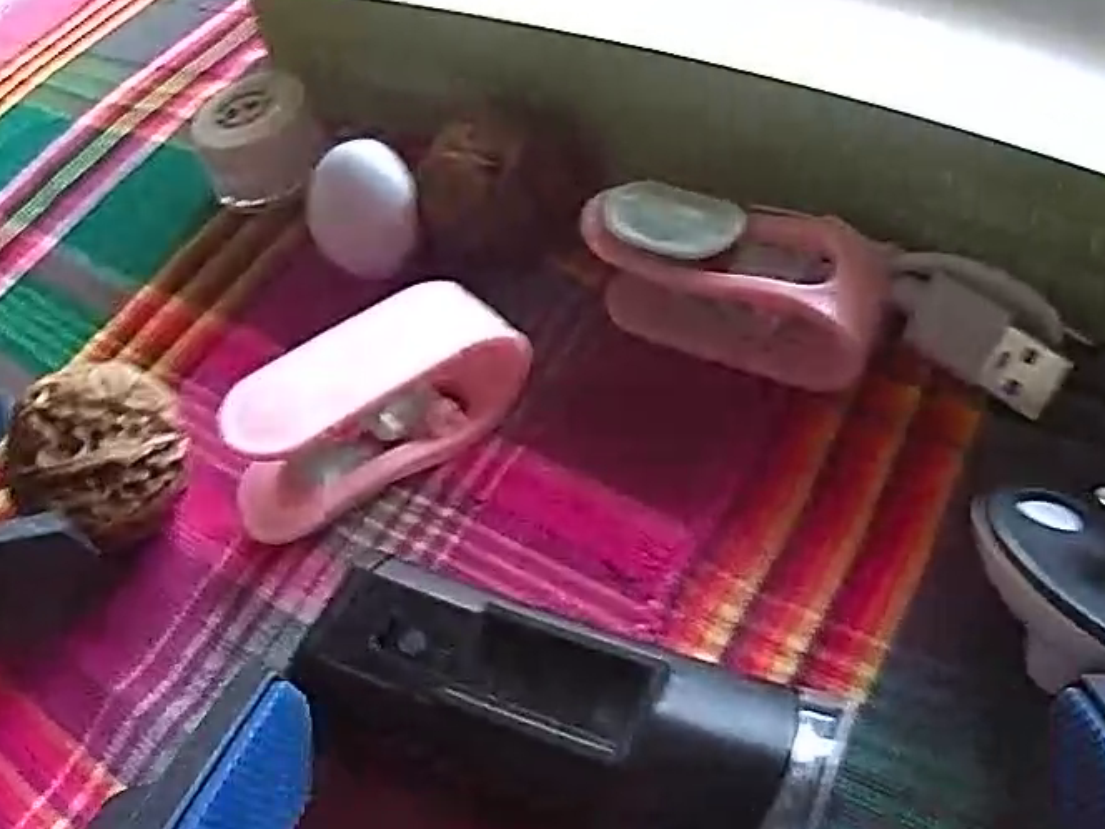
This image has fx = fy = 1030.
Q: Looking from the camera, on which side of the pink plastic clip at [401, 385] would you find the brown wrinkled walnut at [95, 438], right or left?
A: left
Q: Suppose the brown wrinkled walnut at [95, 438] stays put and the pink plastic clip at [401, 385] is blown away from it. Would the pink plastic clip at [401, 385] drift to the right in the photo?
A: yes
